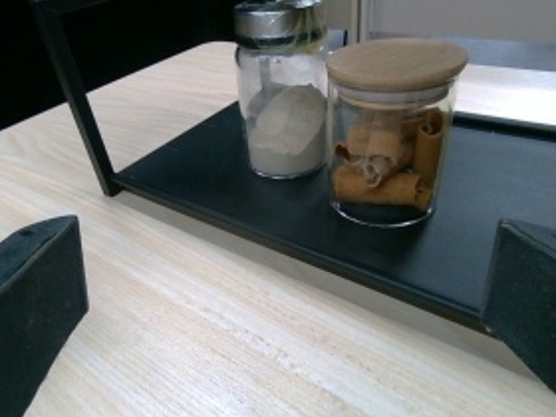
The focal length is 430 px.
How far from the camera would you say point column 439, row 149 is? Answer: Depth: 9.6 inches.
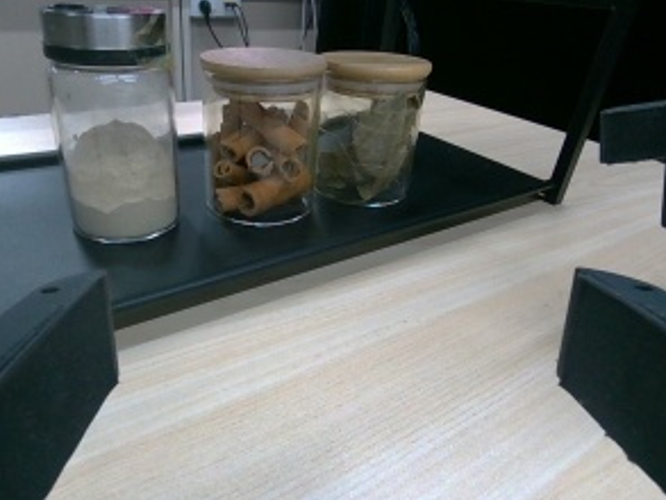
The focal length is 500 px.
How far from the camera would you say point column 257, row 87 is? Answer: Depth: 10.4 inches.
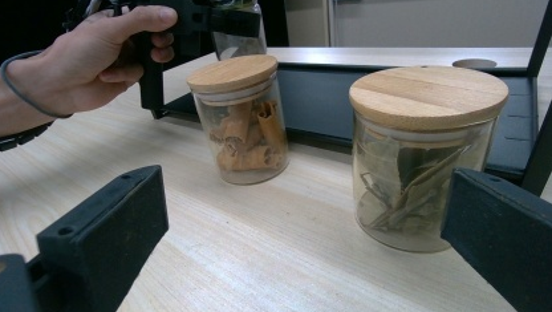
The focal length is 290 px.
How far from the camera would you say point column 488, row 150 is? Answer: Depth: 5.7 inches.
